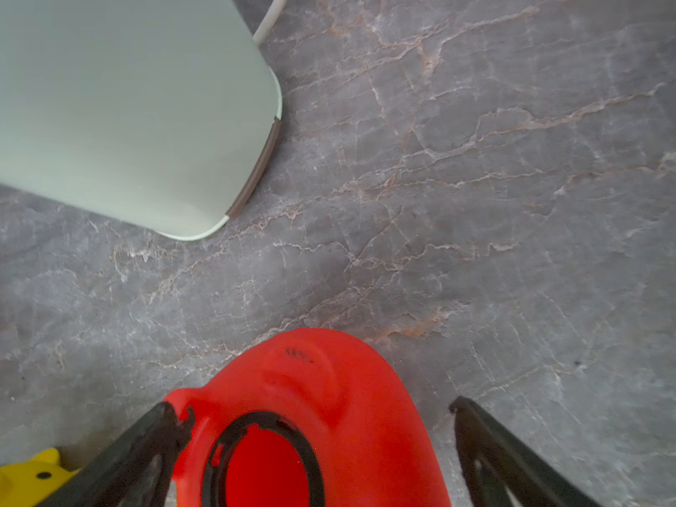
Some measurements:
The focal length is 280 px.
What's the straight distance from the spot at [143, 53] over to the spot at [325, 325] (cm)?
Looks like 15.5 cm.
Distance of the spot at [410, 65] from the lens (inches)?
That's 7.9 in.
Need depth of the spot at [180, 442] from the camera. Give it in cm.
Close to 9.2 cm.
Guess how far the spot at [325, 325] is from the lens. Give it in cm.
About 18.5 cm.
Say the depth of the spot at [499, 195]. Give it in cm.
Depth: 18.0 cm.
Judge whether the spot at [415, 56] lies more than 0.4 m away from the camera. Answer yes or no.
No.
